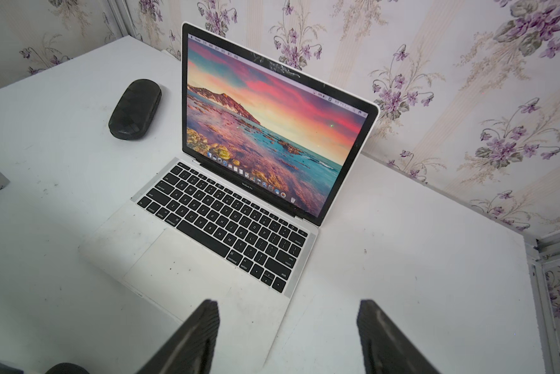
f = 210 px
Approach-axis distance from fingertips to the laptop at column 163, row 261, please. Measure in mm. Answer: 176mm.
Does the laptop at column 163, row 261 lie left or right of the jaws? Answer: The laptop at column 163, row 261? left.
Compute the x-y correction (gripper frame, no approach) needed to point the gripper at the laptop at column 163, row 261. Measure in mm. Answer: The gripper should go 184mm to the left and 144mm down.
